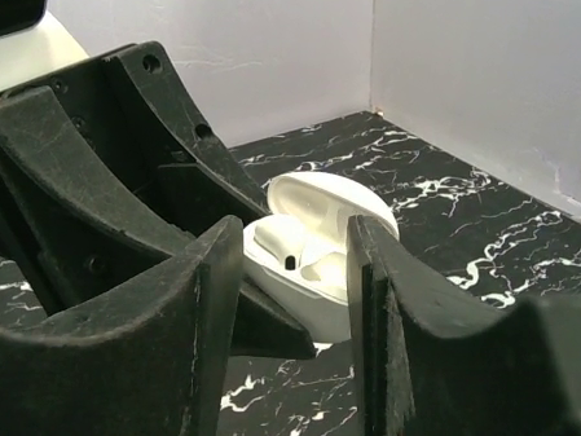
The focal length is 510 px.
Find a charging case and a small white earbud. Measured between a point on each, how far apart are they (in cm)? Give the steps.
Charging case: at (308, 285), depth ≈ 15.1 cm
Small white earbud: at (278, 233), depth ≈ 16.5 cm
Offset in the image plane ≈ 1.7 cm
Depth offset = 16.5 − 15.1 = 1.4 cm
Straight-line distance = √(offset in the image plane² + depth offset²) = √(1.7² + 1.4²) = 2.2 cm
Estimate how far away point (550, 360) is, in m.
0.038
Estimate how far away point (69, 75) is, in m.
0.177
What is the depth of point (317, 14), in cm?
79.3
